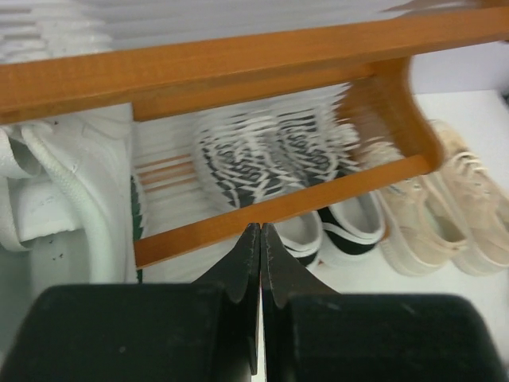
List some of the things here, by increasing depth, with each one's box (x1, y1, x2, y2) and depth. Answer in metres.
1. wooden shoe rack: [0, 1, 509, 267], 0.165 m
2. black and white shoe: [318, 193, 386, 267], 0.331 m
3. black and white shoe: [193, 107, 323, 267], 0.346 m
4. beige sneaker: [363, 142, 468, 276], 0.379 m
5. beige sneaker: [431, 121, 509, 275], 0.415 m

